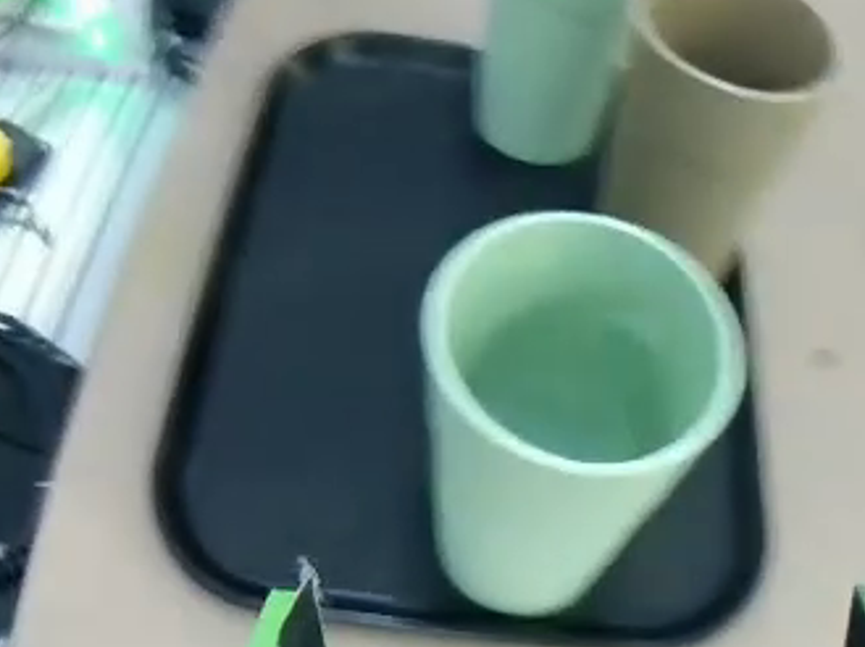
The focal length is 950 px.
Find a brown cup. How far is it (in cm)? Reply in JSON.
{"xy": [713, 122], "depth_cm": 34.8}
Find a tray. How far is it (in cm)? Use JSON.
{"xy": [293, 437], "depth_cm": 40.0}
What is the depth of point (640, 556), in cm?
39.8
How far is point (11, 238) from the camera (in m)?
0.60
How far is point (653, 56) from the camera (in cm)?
34.2
